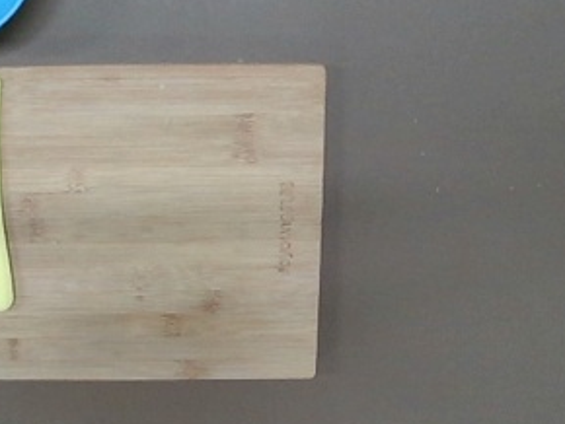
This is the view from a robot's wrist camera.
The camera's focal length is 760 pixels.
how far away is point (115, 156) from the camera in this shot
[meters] 0.533 meters
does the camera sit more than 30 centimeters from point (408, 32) yes
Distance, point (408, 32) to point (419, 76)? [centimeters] 3.3 centimeters
